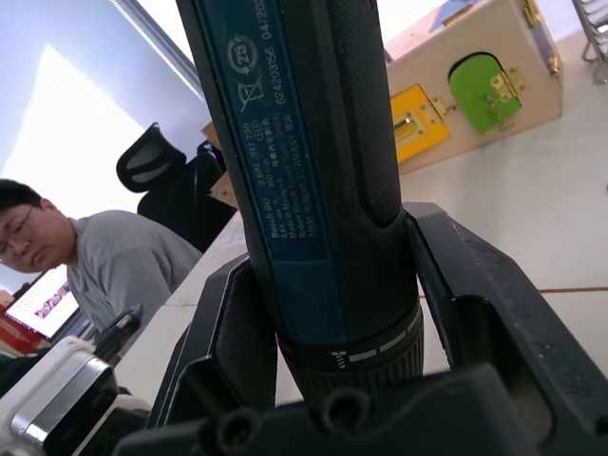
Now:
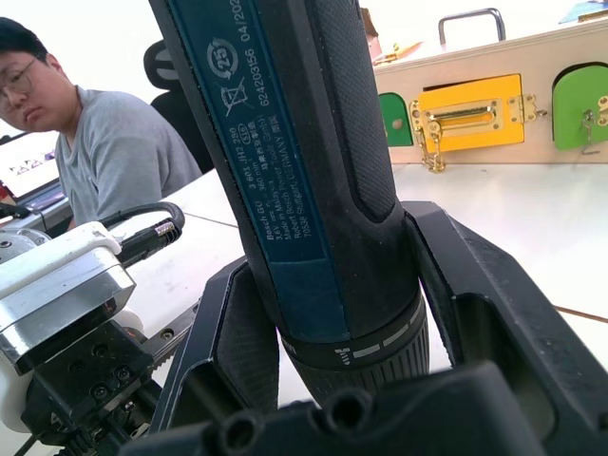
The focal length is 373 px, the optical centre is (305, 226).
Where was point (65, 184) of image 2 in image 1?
[85, 310]
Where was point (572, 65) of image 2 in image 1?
[455, 62]
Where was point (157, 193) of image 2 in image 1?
[165, 290]
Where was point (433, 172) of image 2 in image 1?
hidden
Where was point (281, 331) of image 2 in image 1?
on the gripper
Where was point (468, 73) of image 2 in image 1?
hidden
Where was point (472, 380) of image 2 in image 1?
on the gripper
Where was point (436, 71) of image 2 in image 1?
hidden
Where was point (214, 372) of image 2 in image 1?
on the gripper
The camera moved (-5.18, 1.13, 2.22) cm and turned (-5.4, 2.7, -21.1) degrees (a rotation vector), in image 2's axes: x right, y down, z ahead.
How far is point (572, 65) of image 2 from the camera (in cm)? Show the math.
In image 1: (455, 62)
Lens distortion: small
Without the rotation = (455, 62) rotated by (5.4, -2.7, 21.1) degrees = (497, 87)
Parallax in x = 497 − 572 = -75 px
Pixels from centre = 497 − 305 = 192 px
Depth = (focal length × move right − pixels from centre × move ahead) / parallax = (373 × (-5.18) − 192 × 2.22) / (-75) = (-1932.14 − 426.24) / (-75) = -2358.38 / (-75) = 31.4 cm
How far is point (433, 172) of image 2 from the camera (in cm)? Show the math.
In image 1: hidden, so can't triangulate
Depth ≈ 41.7 cm
